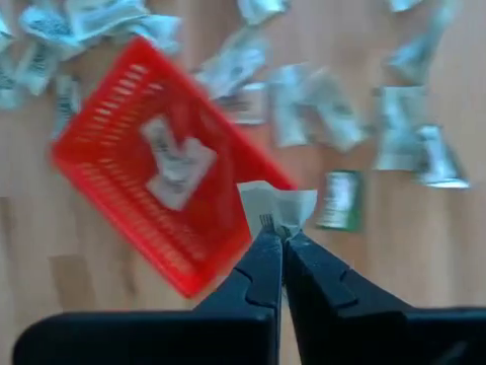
(1) In the direction the gripper is pointing, how far off is the red perforated plastic basket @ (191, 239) (mm)? Roughly is fine.
Solution: 148 millimetres forward.
(2) How far to the side of the end effector does the red perforated plastic basket lie (mm)? Roughly is fine.
Solution: Approximately 64 millimetres to the left.
